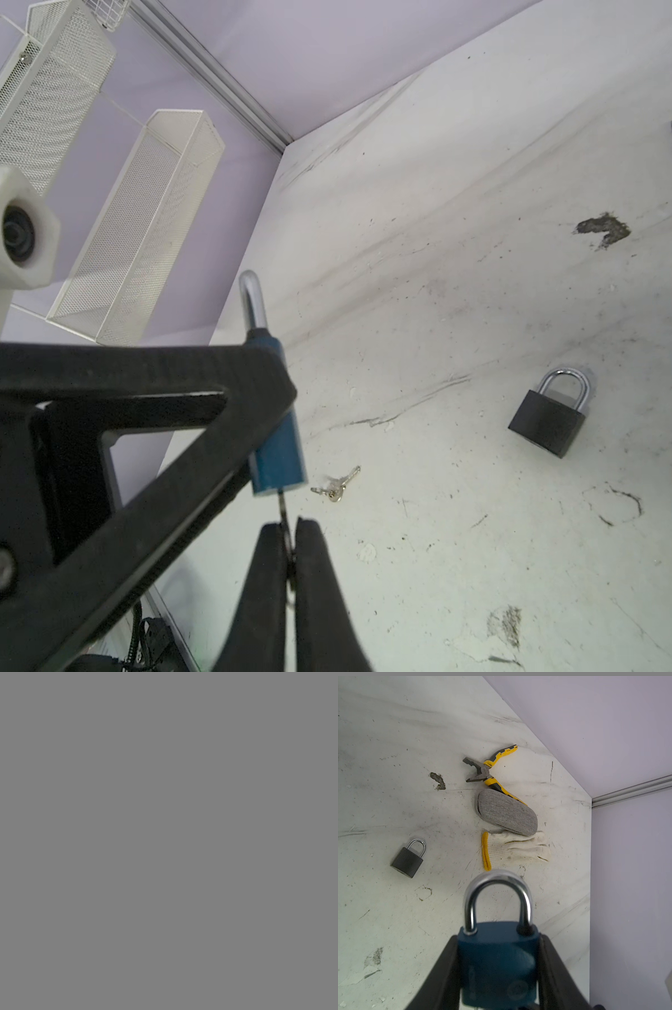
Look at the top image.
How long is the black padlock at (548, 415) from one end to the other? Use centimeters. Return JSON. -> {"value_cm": 5.1}
